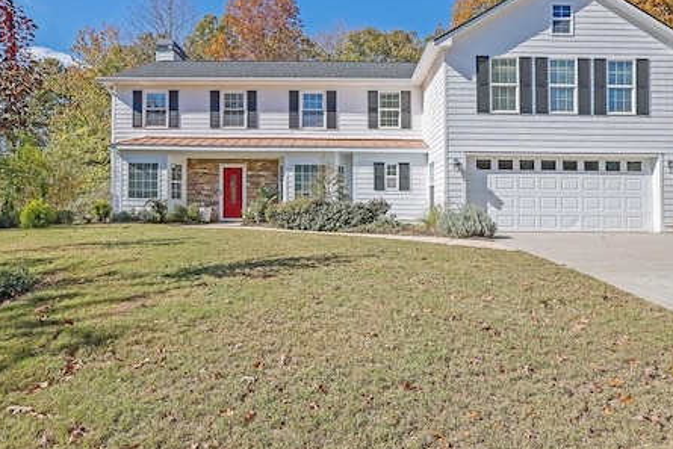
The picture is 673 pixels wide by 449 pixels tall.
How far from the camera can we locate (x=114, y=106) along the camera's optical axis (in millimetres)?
17682

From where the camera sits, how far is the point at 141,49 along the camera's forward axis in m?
27.1

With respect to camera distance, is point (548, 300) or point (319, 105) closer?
point (548, 300)

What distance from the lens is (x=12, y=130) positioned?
6.17m

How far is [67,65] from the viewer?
1063 inches

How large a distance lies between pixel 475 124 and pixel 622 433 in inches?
464

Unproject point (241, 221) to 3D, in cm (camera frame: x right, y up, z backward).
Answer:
(-337, 14, -1705)

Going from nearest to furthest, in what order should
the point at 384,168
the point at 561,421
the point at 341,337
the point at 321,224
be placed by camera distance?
the point at 561,421, the point at 341,337, the point at 321,224, the point at 384,168

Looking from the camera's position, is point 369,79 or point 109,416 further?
point 369,79

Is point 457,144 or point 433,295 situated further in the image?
point 457,144

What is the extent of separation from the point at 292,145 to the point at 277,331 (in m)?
12.2

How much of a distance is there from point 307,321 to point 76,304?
268cm

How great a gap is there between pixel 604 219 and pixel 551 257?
6.38m

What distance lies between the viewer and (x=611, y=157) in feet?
45.3

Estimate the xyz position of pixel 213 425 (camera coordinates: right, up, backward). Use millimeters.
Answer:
(-800, -1311, -3241)

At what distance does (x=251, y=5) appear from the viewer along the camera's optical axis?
28273 millimetres

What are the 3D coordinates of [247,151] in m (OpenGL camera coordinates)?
(-3.05, 2.51, -16.31)

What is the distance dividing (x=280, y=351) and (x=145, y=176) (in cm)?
1443

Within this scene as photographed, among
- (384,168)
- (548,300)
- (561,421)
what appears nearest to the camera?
(561,421)

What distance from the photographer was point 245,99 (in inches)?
694

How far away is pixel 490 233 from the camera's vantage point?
39.5 ft

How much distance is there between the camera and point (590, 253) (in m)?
9.48

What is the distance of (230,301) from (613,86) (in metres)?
13.5
